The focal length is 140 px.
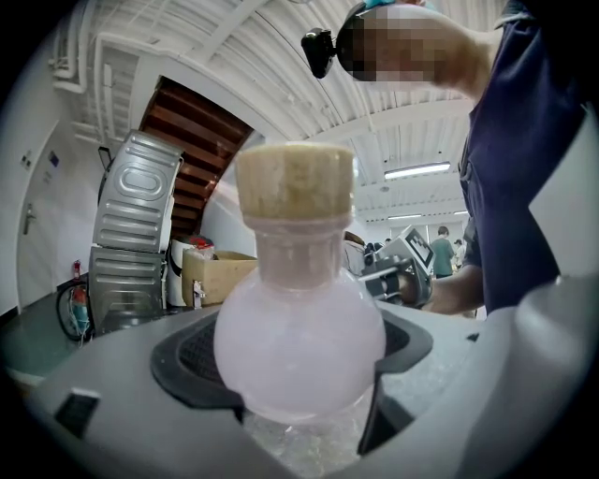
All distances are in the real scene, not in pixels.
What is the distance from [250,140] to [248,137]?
0.403 ft

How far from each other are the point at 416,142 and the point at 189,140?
11.044ft

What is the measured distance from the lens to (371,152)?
209.5 cm

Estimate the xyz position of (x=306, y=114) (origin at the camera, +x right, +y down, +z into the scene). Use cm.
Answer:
(10.5, -158.3, 150.0)

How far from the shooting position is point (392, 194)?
3715 mm

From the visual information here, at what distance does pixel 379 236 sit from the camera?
494.6 cm

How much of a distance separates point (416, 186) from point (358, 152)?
2372 mm

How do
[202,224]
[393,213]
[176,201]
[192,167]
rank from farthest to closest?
[393,213] > [202,224] > [176,201] > [192,167]

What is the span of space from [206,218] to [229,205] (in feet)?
2.905

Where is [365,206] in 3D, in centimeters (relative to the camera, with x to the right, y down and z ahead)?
(240.8, -107.0, 473.7)

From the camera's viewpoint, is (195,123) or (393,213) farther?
(393,213)

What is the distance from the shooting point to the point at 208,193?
2043 millimetres

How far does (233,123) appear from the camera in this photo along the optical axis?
1402 mm

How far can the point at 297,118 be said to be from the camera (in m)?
1.561

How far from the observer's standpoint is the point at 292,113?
1481 millimetres

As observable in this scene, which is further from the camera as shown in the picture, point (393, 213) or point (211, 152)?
point (393, 213)

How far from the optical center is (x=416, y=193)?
348.3 centimetres
